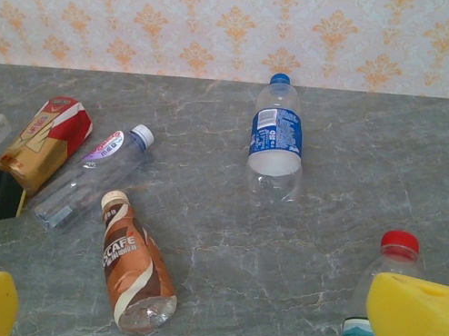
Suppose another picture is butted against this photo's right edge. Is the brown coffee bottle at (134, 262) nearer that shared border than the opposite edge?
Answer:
no
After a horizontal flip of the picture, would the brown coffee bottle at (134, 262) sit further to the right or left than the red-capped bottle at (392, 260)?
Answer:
right
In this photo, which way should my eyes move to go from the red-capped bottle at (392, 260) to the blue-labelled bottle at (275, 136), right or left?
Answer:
left
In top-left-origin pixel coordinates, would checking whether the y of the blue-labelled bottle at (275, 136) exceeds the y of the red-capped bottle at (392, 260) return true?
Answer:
no
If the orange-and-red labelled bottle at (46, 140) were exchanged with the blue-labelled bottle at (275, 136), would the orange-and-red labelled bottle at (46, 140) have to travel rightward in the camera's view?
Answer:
yes
